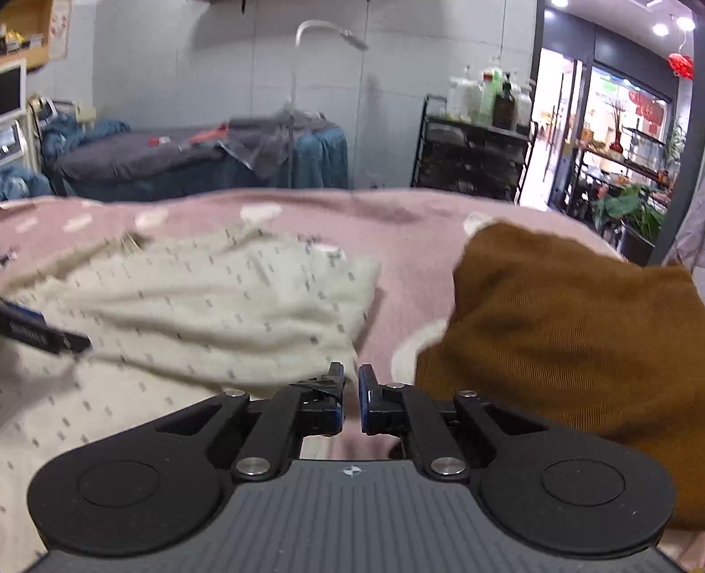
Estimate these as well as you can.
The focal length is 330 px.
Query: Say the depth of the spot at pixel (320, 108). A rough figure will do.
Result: The range from the camera to the spot at pixel (320, 108) is 1.36 m.
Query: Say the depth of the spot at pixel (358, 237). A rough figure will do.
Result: The range from the camera to the spot at pixel (358, 237) is 0.39 m.
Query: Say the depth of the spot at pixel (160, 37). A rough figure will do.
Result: The range from the camera to the spot at pixel (160, 37) is 1.34 m.
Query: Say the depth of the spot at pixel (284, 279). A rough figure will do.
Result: The range from the camera to the spot at pixel (284, 279) is 0.30 m.
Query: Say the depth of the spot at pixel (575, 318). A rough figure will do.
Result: The range from the camera to the spot at pixel (575, 318) is 0.16 m.
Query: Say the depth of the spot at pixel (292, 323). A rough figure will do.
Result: The range from the camera to the spot at pixel (292, 323) is 0.24 m.
